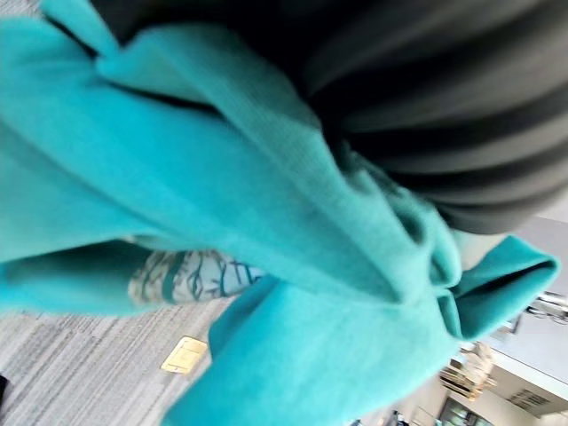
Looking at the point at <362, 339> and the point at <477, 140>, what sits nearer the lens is the point at <477, 140>.
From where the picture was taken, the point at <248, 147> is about 0.065m away.
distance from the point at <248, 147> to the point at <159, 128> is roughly 0.022m
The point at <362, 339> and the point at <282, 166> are 0.066m apart.
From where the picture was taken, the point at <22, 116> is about 0.063m away.
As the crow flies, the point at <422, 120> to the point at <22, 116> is 0.094m.
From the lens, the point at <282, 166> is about 0.062m away.
